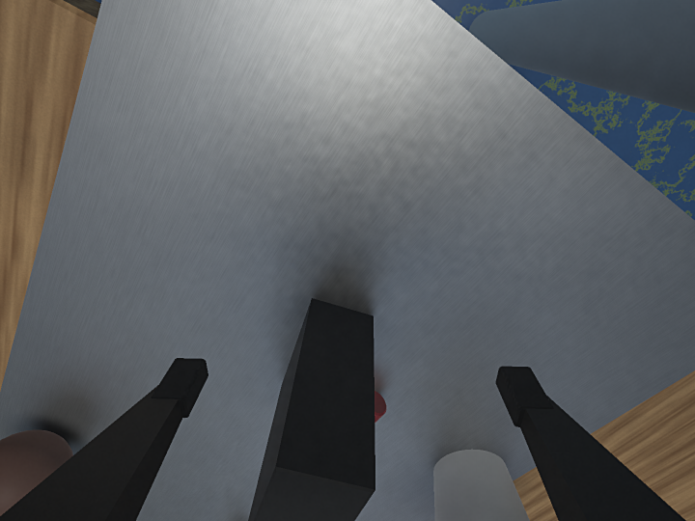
- the box at (322, 424) ↔ pixel (625, 250) distance: 16.1 cm
- the ball at (28, 462) vs the box at (322, 424) nearer: the box
- pixel (47, 242) depth estimate: 20.0 cm
- pixel (388, 161) distance to camera: 17.0 cm
